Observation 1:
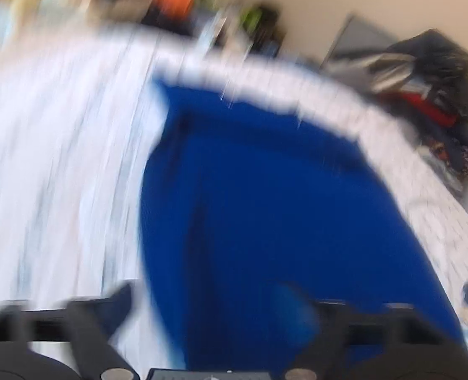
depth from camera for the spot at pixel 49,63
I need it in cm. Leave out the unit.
44.0
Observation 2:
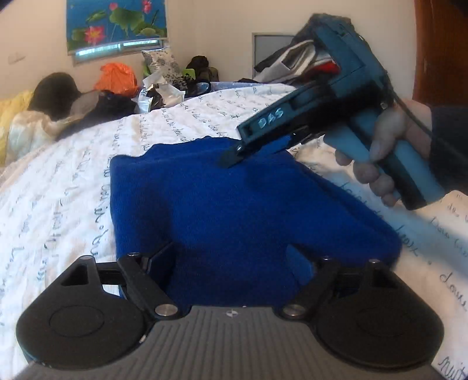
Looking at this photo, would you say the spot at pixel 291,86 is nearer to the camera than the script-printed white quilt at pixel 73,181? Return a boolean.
false
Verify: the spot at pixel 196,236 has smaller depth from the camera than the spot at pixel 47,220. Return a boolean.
true
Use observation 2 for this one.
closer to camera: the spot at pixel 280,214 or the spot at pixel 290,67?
spot at pixel 280,214
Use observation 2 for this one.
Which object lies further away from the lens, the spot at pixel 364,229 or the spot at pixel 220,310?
spot at pixel 364,229
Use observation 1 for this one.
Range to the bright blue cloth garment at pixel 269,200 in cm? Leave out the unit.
36.4
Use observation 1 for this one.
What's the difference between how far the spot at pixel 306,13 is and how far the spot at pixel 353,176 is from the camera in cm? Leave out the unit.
198.1
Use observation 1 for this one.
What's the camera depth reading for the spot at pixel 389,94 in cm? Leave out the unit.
167.8
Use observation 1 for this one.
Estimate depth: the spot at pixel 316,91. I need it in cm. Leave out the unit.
92.3
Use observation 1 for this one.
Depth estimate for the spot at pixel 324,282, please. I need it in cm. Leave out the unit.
29.9
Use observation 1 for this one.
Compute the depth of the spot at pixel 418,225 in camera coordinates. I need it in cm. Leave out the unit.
50.2
